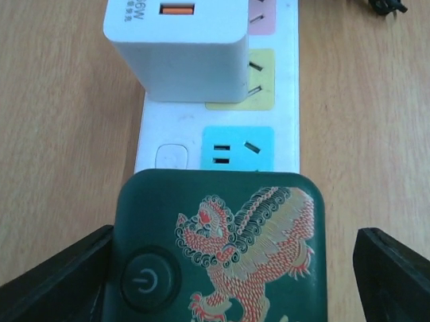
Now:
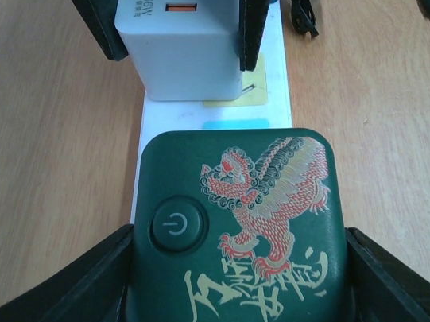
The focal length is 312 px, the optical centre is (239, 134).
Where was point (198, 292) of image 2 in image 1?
out of view
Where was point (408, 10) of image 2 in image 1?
out of view
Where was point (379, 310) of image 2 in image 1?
on the gripper
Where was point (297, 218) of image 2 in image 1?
moved
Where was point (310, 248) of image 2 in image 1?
moved
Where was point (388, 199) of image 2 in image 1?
out of view
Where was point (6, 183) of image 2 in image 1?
[114, 184]
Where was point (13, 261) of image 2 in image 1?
hidden
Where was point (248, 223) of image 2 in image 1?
moved
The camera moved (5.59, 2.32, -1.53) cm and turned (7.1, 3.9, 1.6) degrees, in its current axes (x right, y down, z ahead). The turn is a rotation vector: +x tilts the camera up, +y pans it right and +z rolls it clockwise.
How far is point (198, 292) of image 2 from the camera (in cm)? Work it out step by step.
Match in image 1: out of view, so can't triangulate
Depth ≈ 7.5 cm
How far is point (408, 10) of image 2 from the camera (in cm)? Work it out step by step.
Match in image 1: out of view, so can't triangulate
Depth ≈ 22.2 cm
